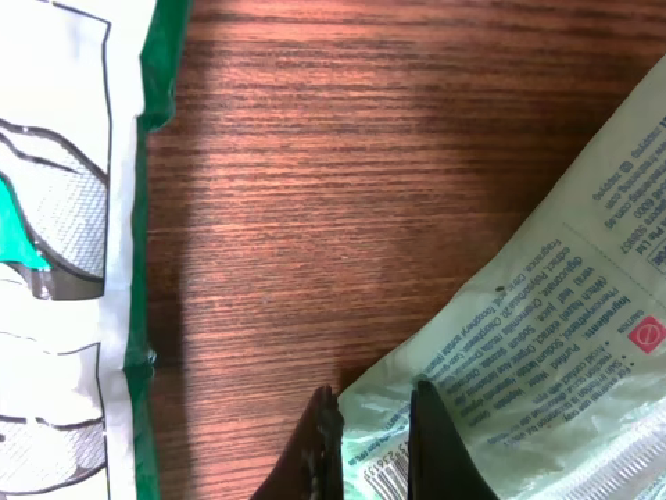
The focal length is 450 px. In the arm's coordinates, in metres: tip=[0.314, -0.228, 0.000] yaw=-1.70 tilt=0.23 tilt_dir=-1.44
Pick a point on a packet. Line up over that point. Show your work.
Packet: pixel (595, 349)
Where the gripper would land: (373, 377)
Error right in the picture ~ 0.040 m
Error up in the picture ~ 0.016 m
Picture right, in the arm's axes = (cos(yaw), sin(yaw)) = (cos(-1.70), sin(-1.70)) = (-0.129, -0.992)
Picture up, in the arm's axes = (-sin(yaw), cos(yaw)) = (0.992, -0.129)
Move = error right * picture right + error up * picture up = 0.040 * (-0.129, -0.992) + 0.016 * (0.992, -0.129) = (0.011, -0.042) m
Goal = tip + move = (0.314, -0.228) + (0.011, -0.042) = (0.325, -0.270) m
Length of the move = sqrt(0.011**2 + (-0.042)**2) = 0.043 m
Lined up before moving (within 0.02 m)? 0.043 >= 0.02, so no
